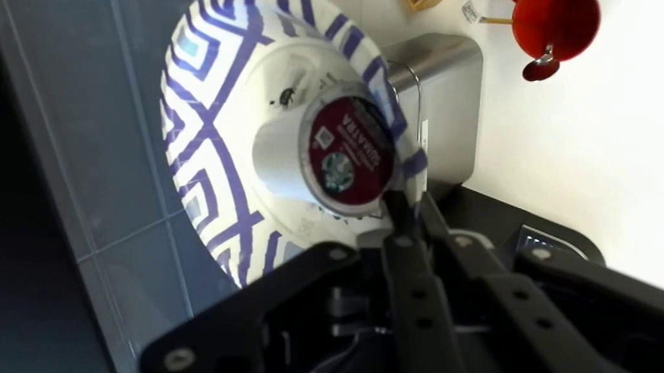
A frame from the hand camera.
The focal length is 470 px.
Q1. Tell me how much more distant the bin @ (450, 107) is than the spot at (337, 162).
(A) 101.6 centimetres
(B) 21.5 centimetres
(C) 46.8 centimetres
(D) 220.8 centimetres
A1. C

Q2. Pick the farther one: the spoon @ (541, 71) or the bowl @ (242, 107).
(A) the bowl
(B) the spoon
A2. B

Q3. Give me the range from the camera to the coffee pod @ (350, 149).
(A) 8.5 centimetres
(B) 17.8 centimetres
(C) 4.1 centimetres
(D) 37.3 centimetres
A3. B

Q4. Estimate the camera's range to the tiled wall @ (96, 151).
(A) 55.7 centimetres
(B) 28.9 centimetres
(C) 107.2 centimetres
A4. A

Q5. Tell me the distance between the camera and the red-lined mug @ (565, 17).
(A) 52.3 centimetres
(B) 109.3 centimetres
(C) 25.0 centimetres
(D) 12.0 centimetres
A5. A

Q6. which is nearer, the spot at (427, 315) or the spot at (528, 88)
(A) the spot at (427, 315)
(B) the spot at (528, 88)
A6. A

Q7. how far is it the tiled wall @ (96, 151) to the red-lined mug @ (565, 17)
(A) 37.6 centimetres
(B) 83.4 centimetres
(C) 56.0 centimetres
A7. C

